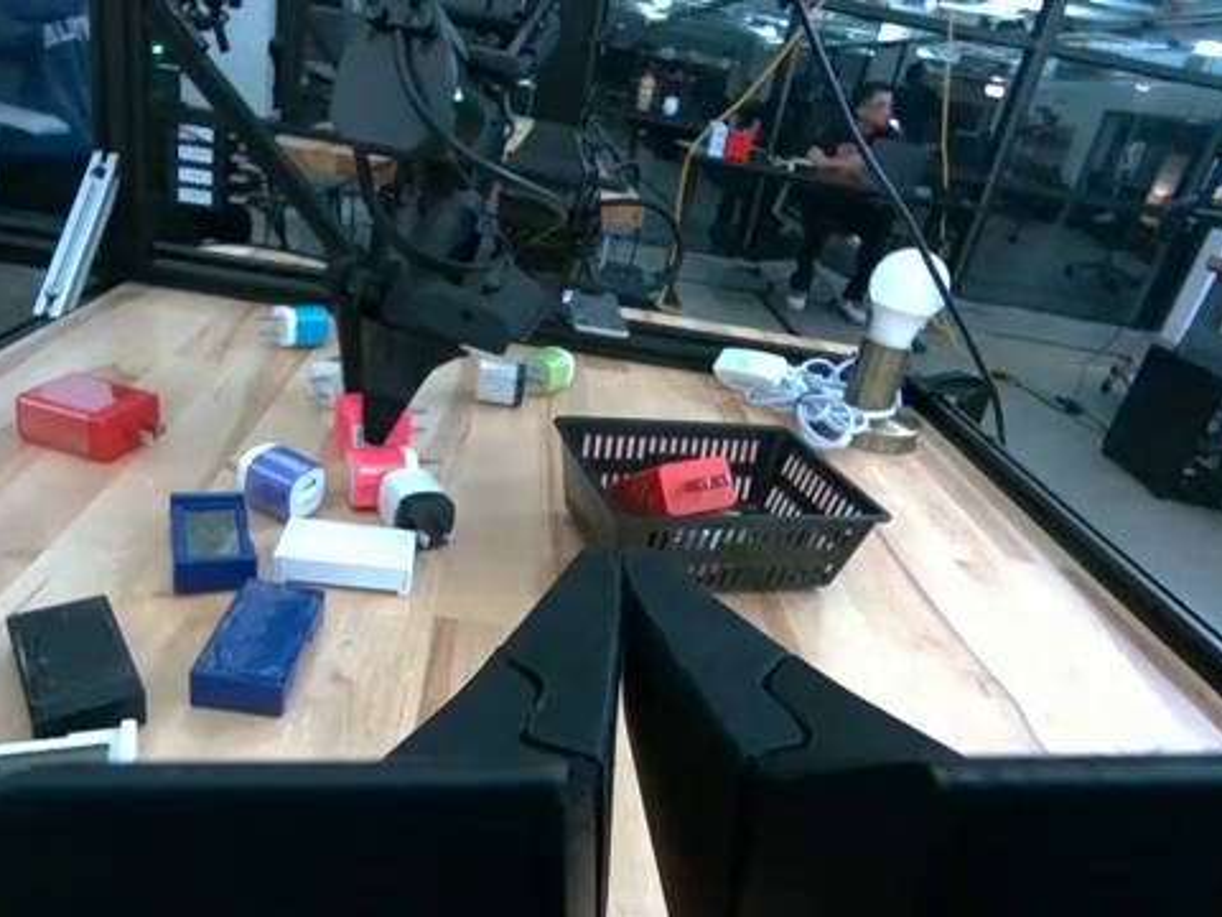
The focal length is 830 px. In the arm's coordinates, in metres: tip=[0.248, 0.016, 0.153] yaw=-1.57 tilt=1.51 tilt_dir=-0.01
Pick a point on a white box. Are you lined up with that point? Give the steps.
White box: pixel (332, 551)
Spot straight below the gripper: below the image
Offset right in the image ≈ -0.096 m
Offset up in the image ≈ 0.240 m
Image right, in the arm's axes = (cos(yaw), sin(yaw)) = (cos(-1.57), sin(-1.57)) = (0.001, -1.000)
Image up, in the arm's axes = (-sin(yaw), cos(yaw)) = (1.000, 0.001)
Move = offset right × image right + offset up × image up = -0.096 × (0.001, -1.000) + 0.240 × (1.000, 0.001) = (0.240, 0.096) m
Goal = tip + move = (0.248, 0.016) + (0.240, 0.096) = (0.488, 0.112) m
Distance to move = √(0.240² + 0.096²) = 0.258 m
Lined up (within 0.02 m)? 0.258 ≥ 0.02, so no
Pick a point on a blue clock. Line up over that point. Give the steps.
Blue clock: pixel (212, 548)
Spot straight below the gripper: below the image
Offset right in the image ≈ -0.148 m
Offset up in the image ≈ 0.230 m
Image right, in the arm's axes = (cos(yaw), sin(yaw)) = (cos(-1.57), sin(-1.57)) = (0.001, -1.000)
Image up, in the arm's axes = (-sin(yaw), cos(yaw)) = (1.000, 0.001)
Move = offset right × image right + offset up × image up = -0.148 × (0.001, -1.000) + 0.230 × (1.000, 0.001) = (0.230, 0.148) m
Goal = tip + move = (0.248, 0.016) + (0.230, 0.148) = (0.478, 0.164) m
Distance to move = √(0.230² + 0.148²) = 0.274 m
Already lined up (within 0.02 m)? 0.274 ≥ 0.02, so no
